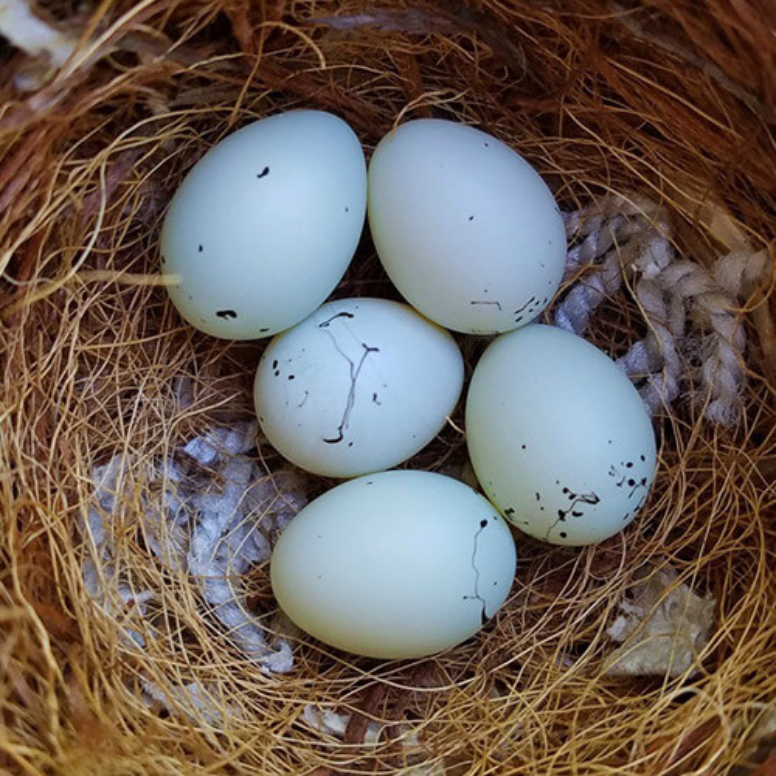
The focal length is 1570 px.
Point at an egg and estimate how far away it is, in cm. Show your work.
Pixel: (394, 564)
Edges: (273, 576), (512, 554)
Apparent size = √((512 - 273)² + (576 - 554)²) = 240 px
True size ≈ 1.8 cm
Depth = focal length · true size / apparent size = 1570 · 1.8 / 240 = 11.8 cm
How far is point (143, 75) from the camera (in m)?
0.121
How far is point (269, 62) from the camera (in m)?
0.128
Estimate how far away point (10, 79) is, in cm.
11.4
